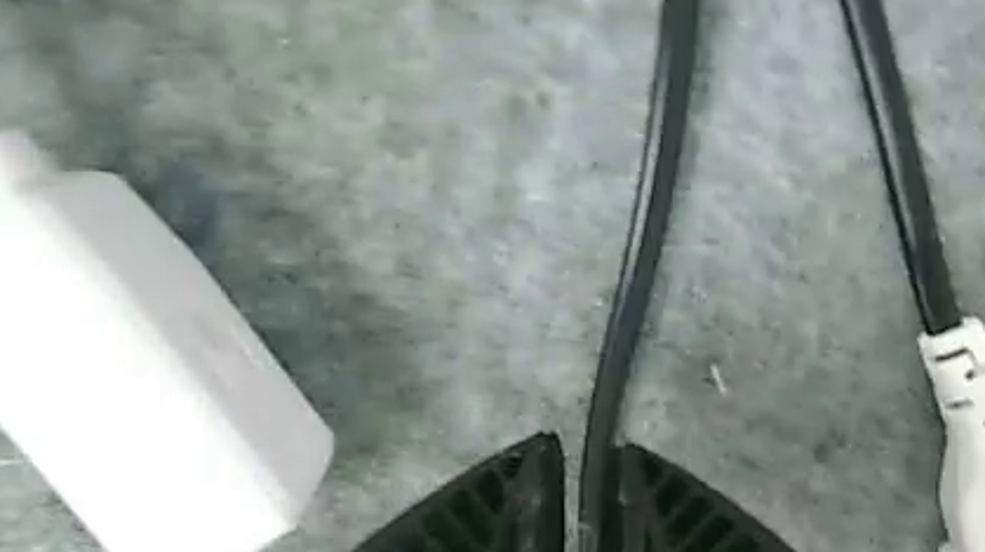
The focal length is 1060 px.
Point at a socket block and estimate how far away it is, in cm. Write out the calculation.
Pixel: (121, 400)
Edge pixels: (11, 435), (205, 268)
Apparent span = √((205 - 11)² + (435 - 268)²) = 256 px
Actual span ≈ 3.1 cm
Distance = focal length · actual span / apparent span = 1060 · 3.1 / 256 = 12.8 cm
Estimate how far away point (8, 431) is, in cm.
12.3
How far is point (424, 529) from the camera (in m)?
0.111
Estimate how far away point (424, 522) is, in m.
0.112
